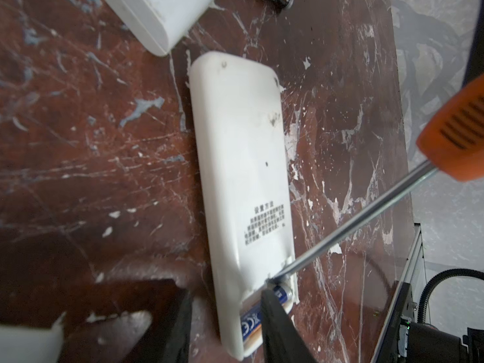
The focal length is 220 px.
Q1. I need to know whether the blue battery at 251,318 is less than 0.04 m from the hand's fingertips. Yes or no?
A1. yes

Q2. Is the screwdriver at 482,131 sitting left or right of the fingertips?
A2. right

